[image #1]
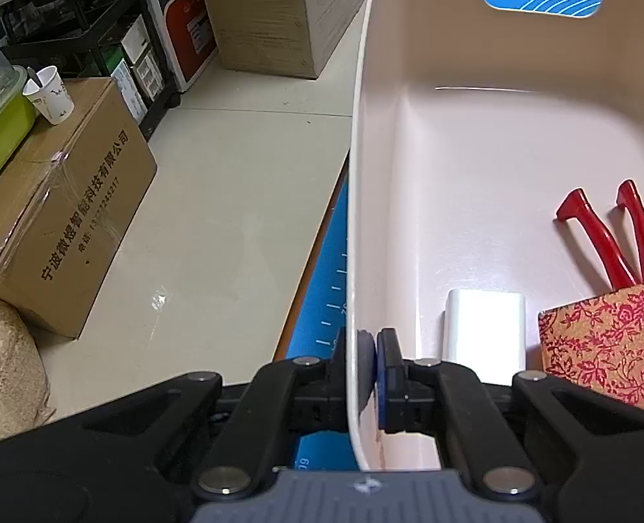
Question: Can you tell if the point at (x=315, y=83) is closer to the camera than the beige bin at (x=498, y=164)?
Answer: No

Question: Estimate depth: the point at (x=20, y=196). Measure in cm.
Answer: 60.2 cm

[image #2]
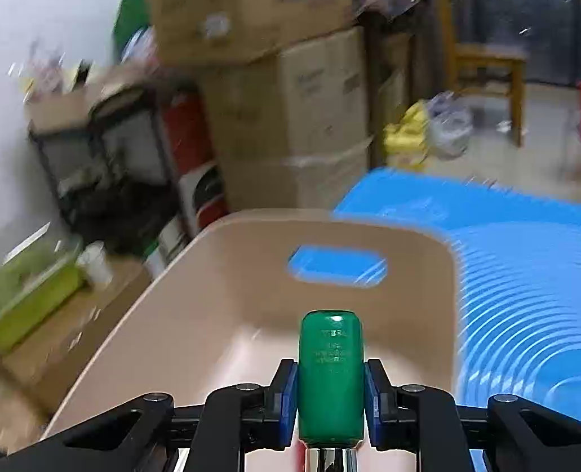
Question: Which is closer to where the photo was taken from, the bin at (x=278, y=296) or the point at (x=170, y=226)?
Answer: The bin at (x=278, y=296)

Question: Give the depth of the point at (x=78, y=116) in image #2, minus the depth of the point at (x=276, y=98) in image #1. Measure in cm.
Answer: -20.5 cm

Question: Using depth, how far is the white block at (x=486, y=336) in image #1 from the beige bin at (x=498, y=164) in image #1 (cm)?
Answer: 11.9 cm

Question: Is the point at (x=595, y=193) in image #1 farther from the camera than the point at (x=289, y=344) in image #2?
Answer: No

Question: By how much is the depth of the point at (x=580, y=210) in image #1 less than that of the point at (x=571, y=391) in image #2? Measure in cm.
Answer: 4.0 cm

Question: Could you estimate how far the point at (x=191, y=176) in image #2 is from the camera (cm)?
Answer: 103.8 cm

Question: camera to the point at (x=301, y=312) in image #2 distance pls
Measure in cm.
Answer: 35.4 cm

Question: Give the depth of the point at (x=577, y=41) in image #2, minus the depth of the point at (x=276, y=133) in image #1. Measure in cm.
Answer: 121.3 cm

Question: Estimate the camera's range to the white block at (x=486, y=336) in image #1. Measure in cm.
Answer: 19.2 cm

